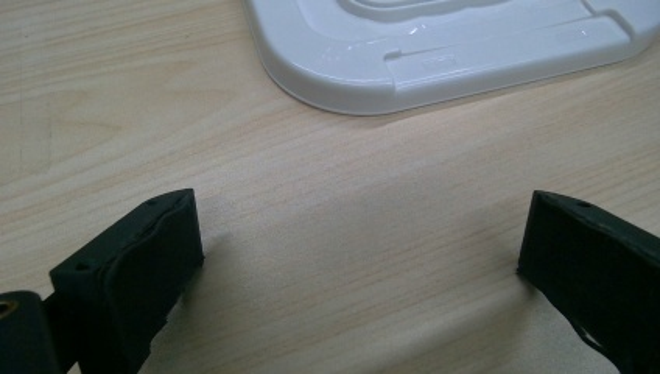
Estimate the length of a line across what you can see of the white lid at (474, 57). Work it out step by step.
Actual size ≈ 14.2 cm
Edge pixels: (260, 57), (629, 57)
Apparent size = 629 − 260 = 369 px
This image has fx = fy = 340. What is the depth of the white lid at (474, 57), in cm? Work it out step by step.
Distance = focal length × actual size ÷ apparent size = 340 × 14.2 ÷ 369 = 13.1 cm
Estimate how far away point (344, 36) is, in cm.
12.7
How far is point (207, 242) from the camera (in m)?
0.10
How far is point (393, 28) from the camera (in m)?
0.13
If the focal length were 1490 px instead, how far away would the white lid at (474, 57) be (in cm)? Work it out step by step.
Distance = focal length × actual size ÷ apparent size = 1490 × 14.2 ÷ 369 = 57.3 cm
